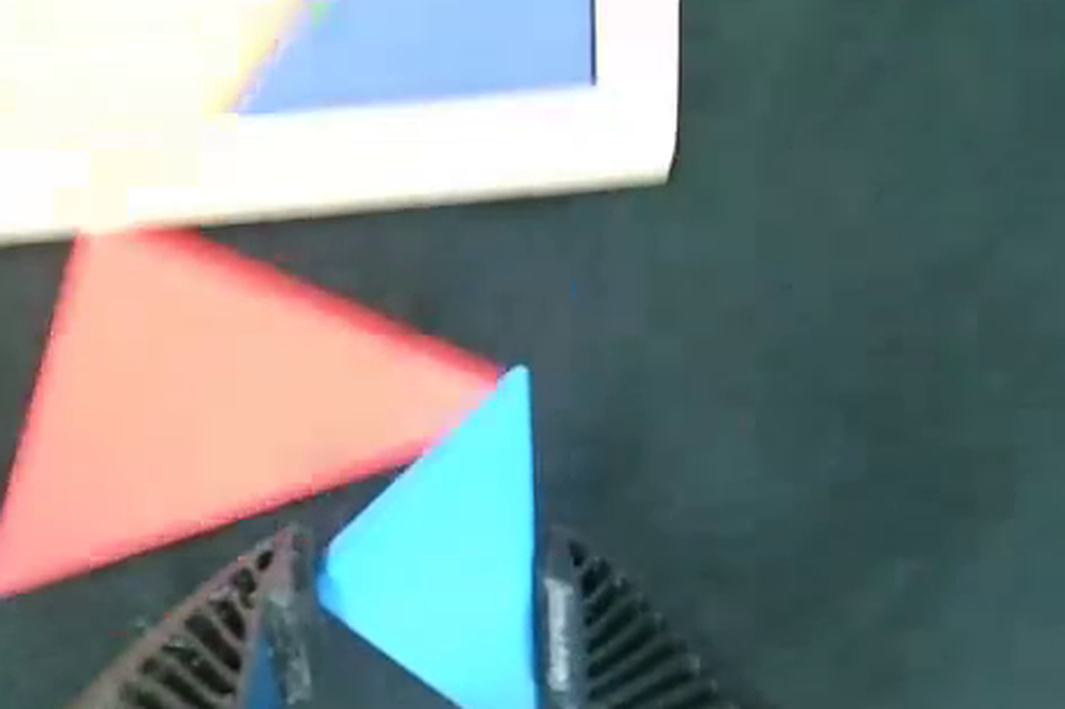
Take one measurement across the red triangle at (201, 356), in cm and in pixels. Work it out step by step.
Physical size ≈ 4.9 cm
Edges: (160, 234), (253, 512)
Size in pixels = √((253 - 160)² + (512 - 234)²) = 293 px
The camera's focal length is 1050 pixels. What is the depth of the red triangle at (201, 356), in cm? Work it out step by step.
Distance from the camera = focal length × physical size / size in pixels = 1050 × 4.9 / 293 = 17.6 cm
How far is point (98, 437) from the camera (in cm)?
16.9
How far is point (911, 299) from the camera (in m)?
0.175
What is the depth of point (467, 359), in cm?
17.3
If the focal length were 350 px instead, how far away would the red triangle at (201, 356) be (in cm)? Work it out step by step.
Distance from the camera = focal length × physical size / size in pixels = 350 × 4.9 / 293 = 5.9 cm
